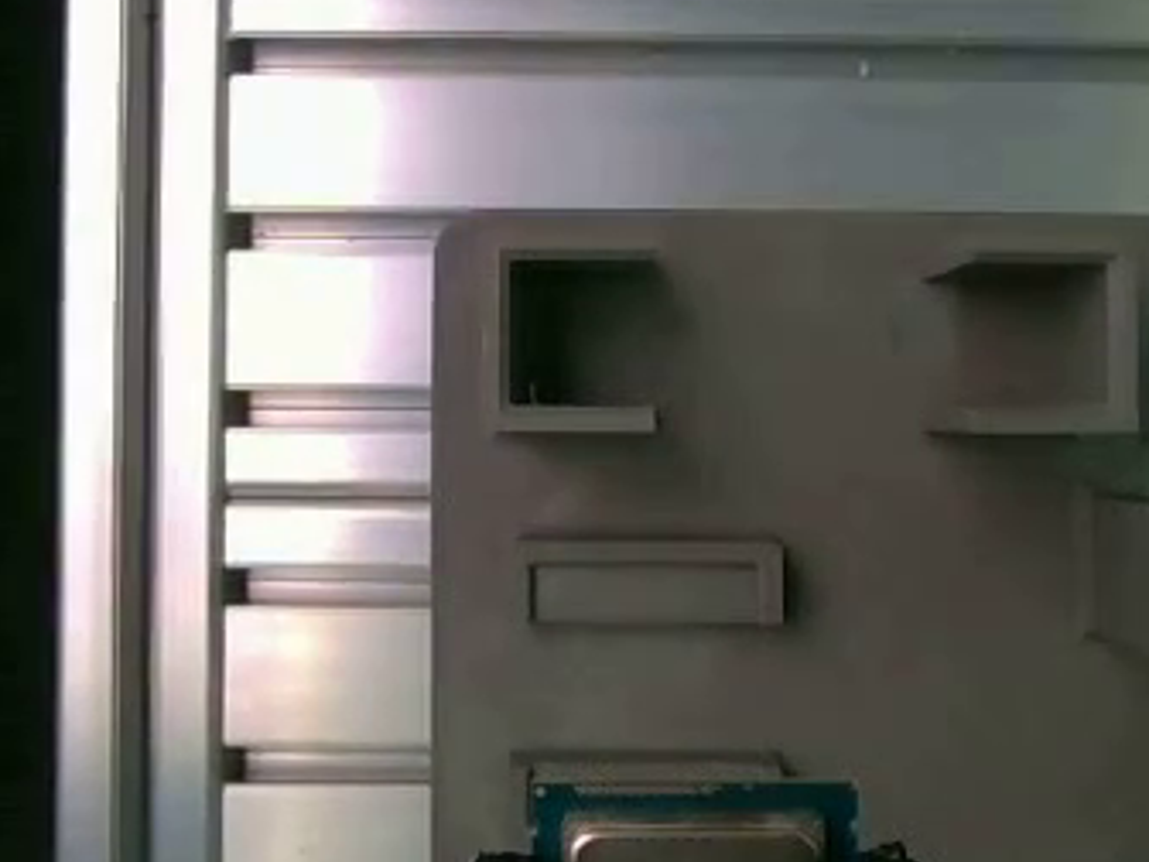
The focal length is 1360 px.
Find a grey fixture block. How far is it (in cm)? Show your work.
Pixel: (586, 579)
Edge pixels: (524, 583), (781, 583)
Size in the image = 781 - 524 = 257 px
Physical size ≈ 5.4 cm
Depth = focal length * physical size / size in the image = 1360 * 5.4 / 257 = 28.6 cm
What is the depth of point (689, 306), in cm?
29.9
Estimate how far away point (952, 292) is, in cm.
29.9
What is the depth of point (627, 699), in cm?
29.6
